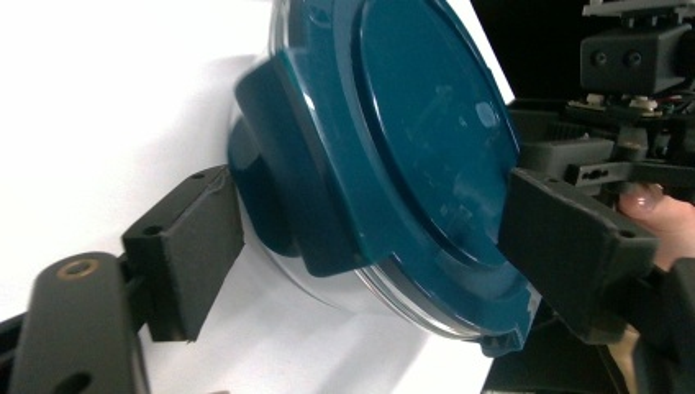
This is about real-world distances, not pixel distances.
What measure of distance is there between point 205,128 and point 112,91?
3.1cm

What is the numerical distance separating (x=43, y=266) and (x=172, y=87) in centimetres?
7.2

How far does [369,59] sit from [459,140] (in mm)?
47

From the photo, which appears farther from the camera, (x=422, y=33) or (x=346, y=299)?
(x=346, y=299)

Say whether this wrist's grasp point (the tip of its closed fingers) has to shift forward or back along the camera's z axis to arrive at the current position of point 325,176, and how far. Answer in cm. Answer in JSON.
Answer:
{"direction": "back", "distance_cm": 3.5}

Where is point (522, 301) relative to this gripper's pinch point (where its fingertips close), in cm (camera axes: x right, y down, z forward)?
(4.6, 3.1, 0.2)

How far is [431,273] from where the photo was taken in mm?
91

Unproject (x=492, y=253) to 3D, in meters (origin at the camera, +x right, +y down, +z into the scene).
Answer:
(0.044, 0.017, 0.108)

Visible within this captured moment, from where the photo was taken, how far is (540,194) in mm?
85

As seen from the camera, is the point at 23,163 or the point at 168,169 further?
the point at 168,169

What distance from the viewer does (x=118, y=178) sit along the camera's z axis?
107 mm

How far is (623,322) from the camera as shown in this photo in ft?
0.229

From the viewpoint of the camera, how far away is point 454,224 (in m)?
0.098

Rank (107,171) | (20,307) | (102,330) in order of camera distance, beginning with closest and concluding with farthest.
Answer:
(102,330)
(20,307)
(107,171)

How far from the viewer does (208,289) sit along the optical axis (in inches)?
3.14

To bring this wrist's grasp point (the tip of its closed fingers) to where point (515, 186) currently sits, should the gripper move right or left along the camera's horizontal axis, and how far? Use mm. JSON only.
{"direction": "right", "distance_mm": 34}

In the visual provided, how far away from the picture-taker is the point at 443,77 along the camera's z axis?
4.93 inches

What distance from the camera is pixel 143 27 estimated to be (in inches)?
5.06

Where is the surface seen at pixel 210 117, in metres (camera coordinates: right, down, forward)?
(-0.053, -0.031, 0.138)

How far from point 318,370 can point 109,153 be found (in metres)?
0.105

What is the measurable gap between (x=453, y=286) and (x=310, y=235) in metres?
0.043

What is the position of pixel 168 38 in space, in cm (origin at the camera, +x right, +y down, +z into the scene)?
(-6.8, -6.0, 13.4)

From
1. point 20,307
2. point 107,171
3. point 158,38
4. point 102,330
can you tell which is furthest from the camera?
point 158,38

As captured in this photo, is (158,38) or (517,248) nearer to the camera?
(517,248)

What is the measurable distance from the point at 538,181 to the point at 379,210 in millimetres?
40

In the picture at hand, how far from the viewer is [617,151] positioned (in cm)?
14.8

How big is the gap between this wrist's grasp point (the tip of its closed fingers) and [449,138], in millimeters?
34
